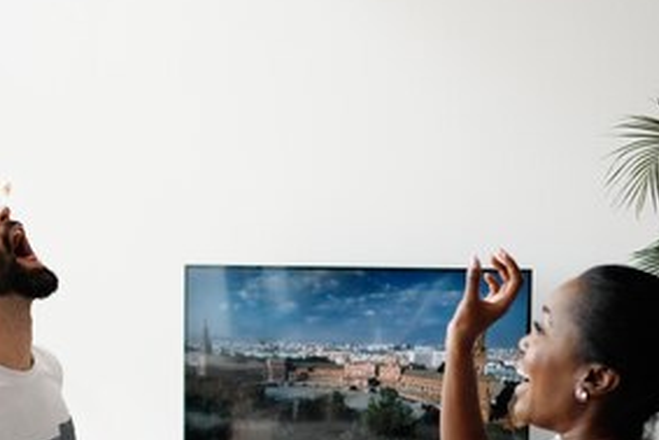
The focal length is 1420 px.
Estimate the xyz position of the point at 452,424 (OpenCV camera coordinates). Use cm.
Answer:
(18, 30, 212)

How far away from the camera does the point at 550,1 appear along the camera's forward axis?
521cm

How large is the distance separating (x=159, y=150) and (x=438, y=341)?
4.52 ft

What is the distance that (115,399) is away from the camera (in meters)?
5.68

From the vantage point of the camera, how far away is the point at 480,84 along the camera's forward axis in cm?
527

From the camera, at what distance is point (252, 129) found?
552cm

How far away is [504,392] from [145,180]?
5.43 ft

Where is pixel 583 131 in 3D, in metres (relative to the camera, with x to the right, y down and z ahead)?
(0.90, -0.31, 5.18)

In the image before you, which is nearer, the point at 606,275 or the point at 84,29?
the point at 606,275

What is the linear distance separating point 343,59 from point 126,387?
1.56 meters

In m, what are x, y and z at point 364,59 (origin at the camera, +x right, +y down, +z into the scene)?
(0.13, -0.60, 5.40)

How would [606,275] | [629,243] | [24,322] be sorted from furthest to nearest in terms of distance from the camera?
1. [629,243]
2. [24,322]
3. [606,275]

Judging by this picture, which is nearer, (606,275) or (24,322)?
(606,275)

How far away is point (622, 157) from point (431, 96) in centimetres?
72

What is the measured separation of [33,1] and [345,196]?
5.12 feet

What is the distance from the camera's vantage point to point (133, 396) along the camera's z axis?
5.66 m

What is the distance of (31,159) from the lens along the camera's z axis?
579 centimetres

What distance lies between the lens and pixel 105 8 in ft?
18.7

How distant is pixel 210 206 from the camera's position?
5559 mm

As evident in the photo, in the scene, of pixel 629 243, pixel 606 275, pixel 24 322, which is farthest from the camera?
pixel 629 243

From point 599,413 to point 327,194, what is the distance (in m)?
3.70

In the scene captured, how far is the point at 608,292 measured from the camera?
1.79 m
